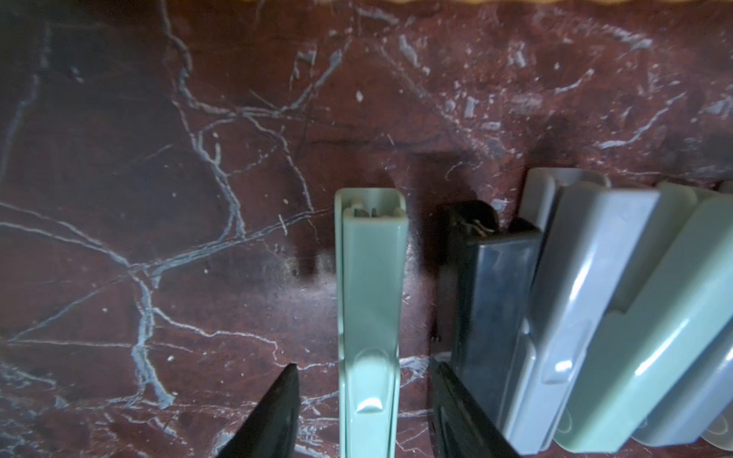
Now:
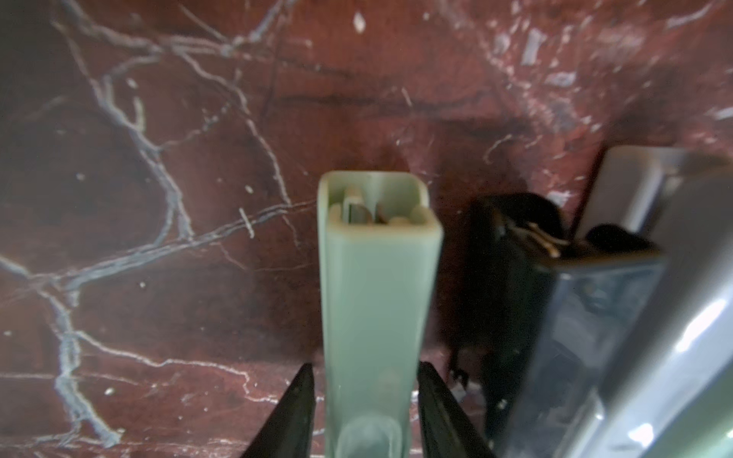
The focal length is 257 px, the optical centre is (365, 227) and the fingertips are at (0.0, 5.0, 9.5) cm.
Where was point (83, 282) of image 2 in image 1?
[164, 269]
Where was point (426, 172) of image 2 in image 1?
[406, 187]
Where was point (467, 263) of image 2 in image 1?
[436, 249]
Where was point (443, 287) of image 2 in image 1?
[424, 270]
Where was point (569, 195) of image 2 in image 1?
[507, 202]
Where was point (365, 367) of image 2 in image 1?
[366, 309]
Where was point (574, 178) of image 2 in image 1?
[509, 189]
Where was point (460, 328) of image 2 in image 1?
[437, 301]
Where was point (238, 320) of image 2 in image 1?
[272, 298]
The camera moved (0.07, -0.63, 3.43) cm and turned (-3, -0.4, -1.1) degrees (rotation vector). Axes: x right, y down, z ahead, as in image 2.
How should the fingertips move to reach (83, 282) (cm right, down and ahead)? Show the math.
Same point in image 1: (164, 269)
Lens distortion: small
With the camera's turn undone = (164, 269) rotated by (3, 0.4, 1.1) degrees = (168, 251)
Disparity in x = 168 − 83 = 85 px
Pixels from centre = 168 − 365 = -197 px
Depth = (focal length × move right − pixels from centre × move ahead) / disparity = (257 × 0.07 − (-197) × 3.43) / 85 = (17.99 − (-675.71)) / 85 = 693.7 / 85 = 8.2 cm
Right of the camera ≈ -9.0 cm
Down from the camera ≈ 1.6 cm
From the fingertips = (right, down, depth) − fingertips = (-9.0, 1.6, 8.2) − (0.0, 5.0, 9.5) = (-9.0, -3.4, -1.3) cm
If I closed now, would that point be between the fingertips? no
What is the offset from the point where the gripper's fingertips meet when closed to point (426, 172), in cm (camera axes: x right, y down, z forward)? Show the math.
Same point in image 1: (406, 187)
Lens distortion: small
With the camera's turn undone = (406, 187) rotated by (3, 0.4, 1.1) degrees = (409, 174)
Disparity in x = 409 − 426 = -17 px
Pixels from centre = 409 − 365 = 44 px
Depth = (focal length × move right − pixels from centre × move ahead) / disparity = (257 × 0.07 − 44 × 3.43) / (-17) = (17.99 − 150.92) / (-17) = -132.93 / (-17) = 7.8 cm
Right of the camera = (x − centre x) × depth / focal length = (426 − 365) × 7.8 / 257 = 1.9 cm
Down from the camera = (y − centre y) × depth / focal length = (172 − 227) × 7.8 / 257 = -1.7 cm
From the fingertips = (right, down, depth) − fingertips = (1.9, -1.7, 7.8) − (0.0, 5.0, 9.5) = (1.9, -6.7, -1.7) cm
If I closed now, would that point be between the fingertips? no
